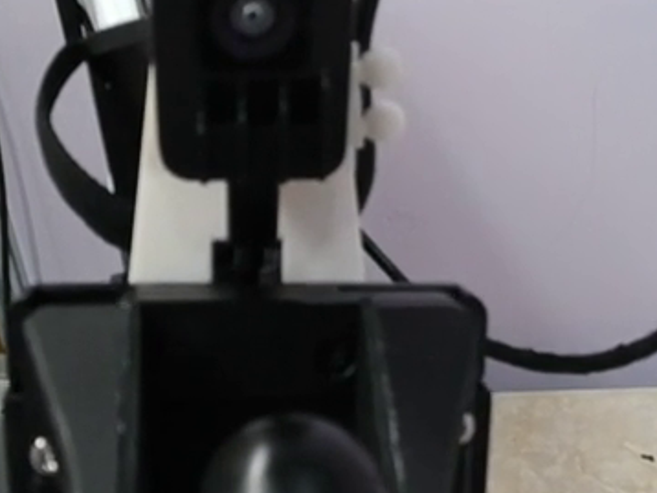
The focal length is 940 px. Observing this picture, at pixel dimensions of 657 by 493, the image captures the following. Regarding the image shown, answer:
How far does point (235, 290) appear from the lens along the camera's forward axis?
188mm

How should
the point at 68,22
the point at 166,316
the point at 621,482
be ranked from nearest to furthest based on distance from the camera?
the point at 166,316
the point at 68,22
the point at 621,482

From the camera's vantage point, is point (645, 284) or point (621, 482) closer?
point (621, 482)

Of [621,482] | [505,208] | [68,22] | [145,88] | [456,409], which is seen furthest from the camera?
[505,208]

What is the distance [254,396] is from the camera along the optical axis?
0.587 ft

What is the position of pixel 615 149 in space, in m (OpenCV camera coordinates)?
(0.216, -0.074, 0.689)

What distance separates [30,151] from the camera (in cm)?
74.7

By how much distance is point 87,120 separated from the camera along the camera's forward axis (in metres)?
0.730

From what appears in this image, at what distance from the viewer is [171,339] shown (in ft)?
0.574

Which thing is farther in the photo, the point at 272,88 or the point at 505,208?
the point at 505,208

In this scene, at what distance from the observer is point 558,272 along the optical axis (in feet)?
2.425

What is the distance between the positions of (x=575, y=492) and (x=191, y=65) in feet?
1.766

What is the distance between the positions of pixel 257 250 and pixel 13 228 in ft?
2.062

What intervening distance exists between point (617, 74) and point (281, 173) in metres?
0.553

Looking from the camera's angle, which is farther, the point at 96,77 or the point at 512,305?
the point at 512,305

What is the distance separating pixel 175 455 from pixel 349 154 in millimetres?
72

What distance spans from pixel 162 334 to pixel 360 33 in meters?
0.069

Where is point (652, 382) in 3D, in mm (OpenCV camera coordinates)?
(277, 114, 773)

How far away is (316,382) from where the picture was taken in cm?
17.9

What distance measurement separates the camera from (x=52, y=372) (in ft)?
0.503

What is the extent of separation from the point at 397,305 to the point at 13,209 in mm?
653

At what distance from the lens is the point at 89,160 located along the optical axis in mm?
745

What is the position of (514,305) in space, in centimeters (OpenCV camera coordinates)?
(15.2, 4.7, 75.8)
